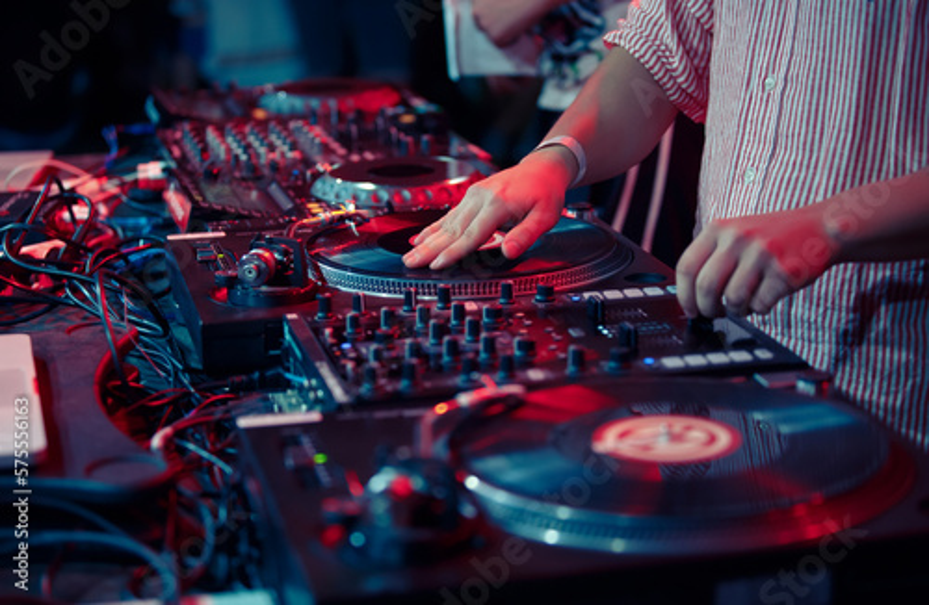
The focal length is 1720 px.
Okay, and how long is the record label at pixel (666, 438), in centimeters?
10
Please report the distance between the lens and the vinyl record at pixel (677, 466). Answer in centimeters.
114
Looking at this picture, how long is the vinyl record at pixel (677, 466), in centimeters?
30
